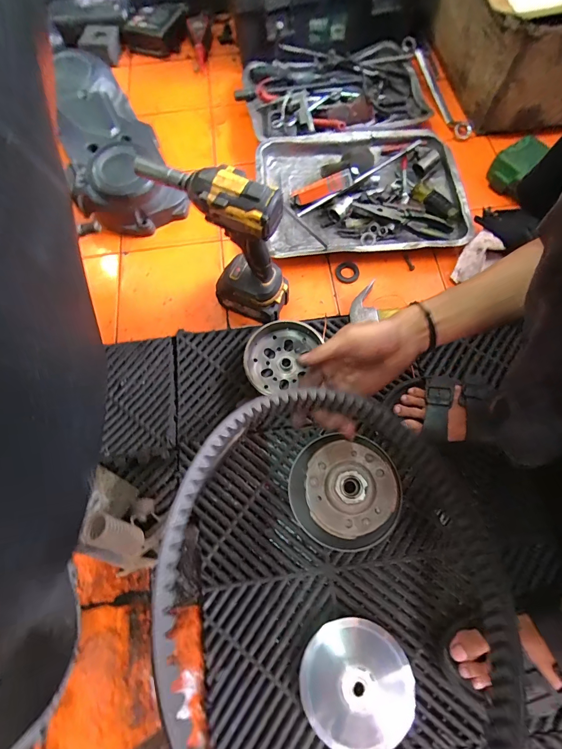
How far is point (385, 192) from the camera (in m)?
0.653
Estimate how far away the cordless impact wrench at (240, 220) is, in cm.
51.8
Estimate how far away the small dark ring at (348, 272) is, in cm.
64.2
